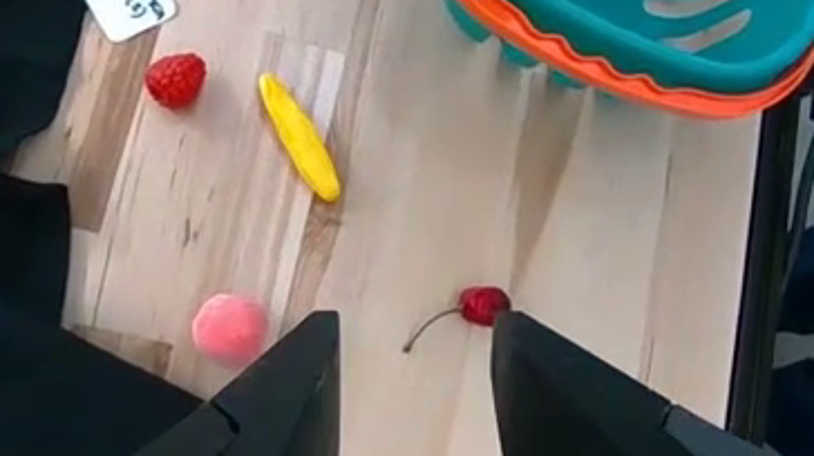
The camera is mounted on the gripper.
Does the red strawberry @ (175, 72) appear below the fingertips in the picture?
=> no
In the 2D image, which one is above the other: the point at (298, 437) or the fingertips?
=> the fingertips
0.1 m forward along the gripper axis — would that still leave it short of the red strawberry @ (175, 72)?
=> yes
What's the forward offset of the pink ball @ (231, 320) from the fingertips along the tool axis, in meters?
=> about 0.182 m
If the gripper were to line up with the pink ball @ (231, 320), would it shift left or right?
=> left
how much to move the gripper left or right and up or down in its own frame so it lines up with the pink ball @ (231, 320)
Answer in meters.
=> 0.067 m left / 0.090 m down
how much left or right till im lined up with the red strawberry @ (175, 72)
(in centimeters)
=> 9.4 cm left
